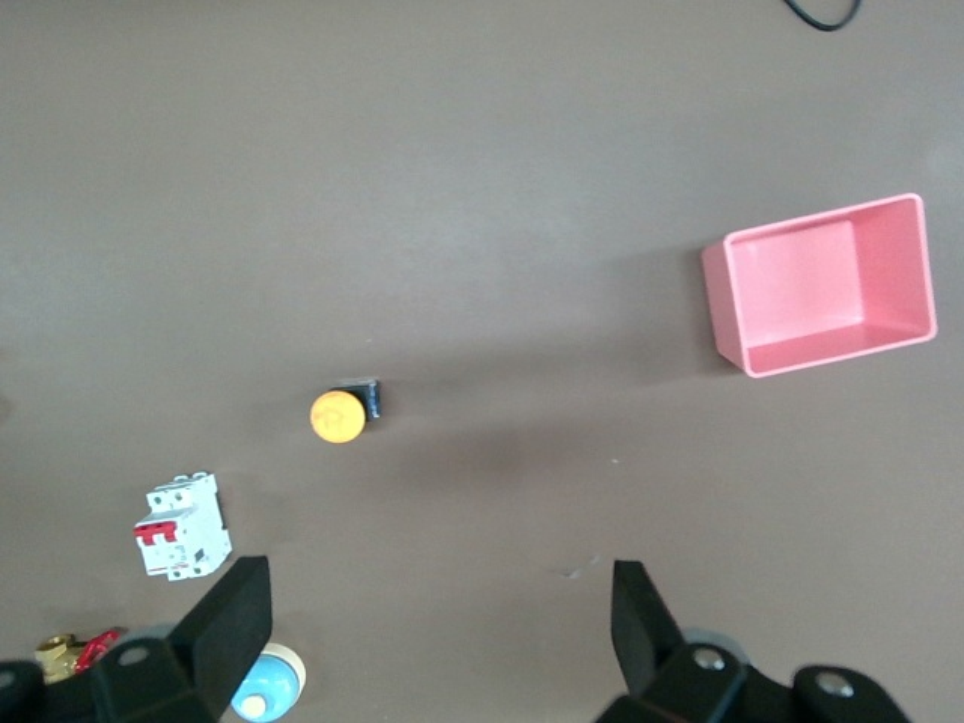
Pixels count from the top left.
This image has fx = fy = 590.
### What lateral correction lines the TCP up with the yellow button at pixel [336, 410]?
left by 96 mm

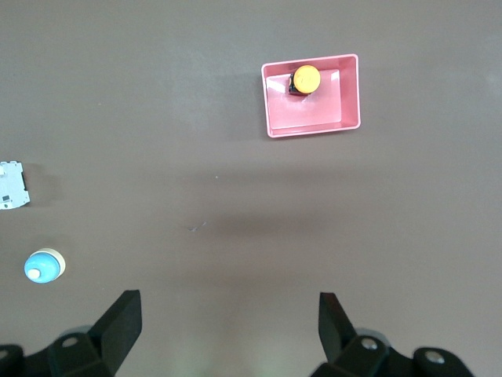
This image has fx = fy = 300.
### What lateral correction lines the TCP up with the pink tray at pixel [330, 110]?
right by 150 mm

